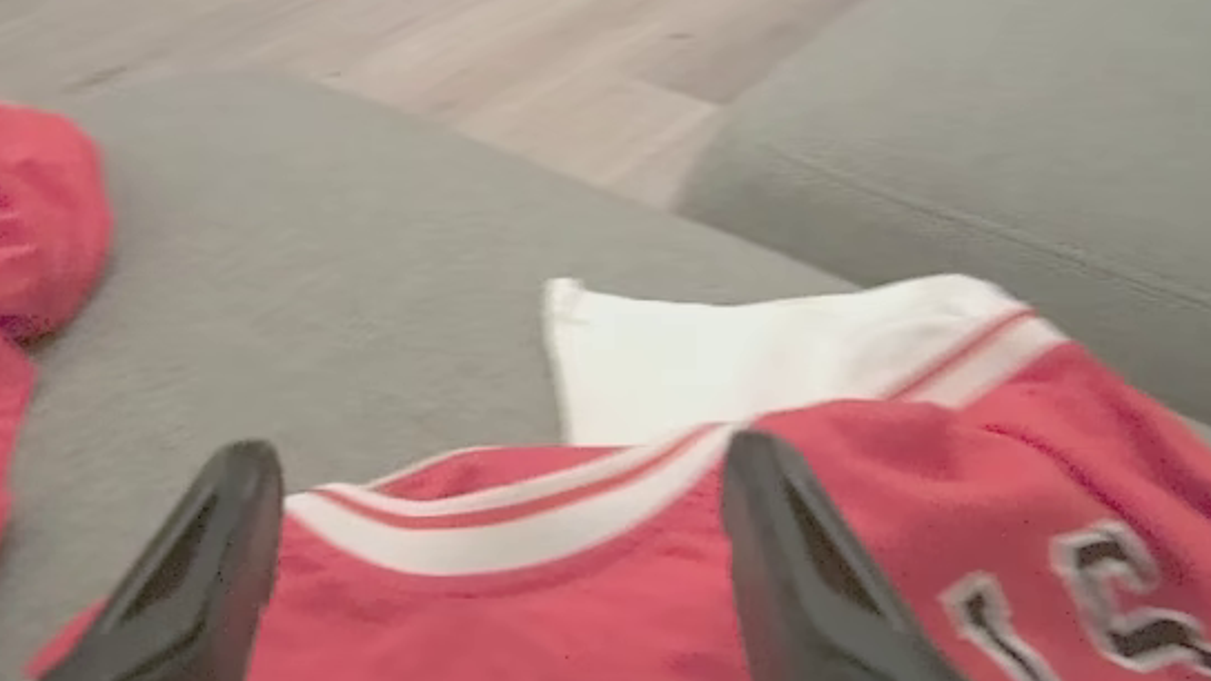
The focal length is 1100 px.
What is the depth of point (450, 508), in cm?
24.1
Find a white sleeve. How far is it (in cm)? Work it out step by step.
Position in the image: (666, 366)
Opposite edges: (551, 361), (945, 359)
Span in pixels = √((945 - 551)² + (361 - 359)²) = 394 px
Real span ≈ 11.0 cm
Depth = focal length × real span / span in pixels = 1100 × 11.0 / 394 = 30.7 cm
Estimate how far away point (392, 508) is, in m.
0.249
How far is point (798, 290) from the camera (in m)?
0.385
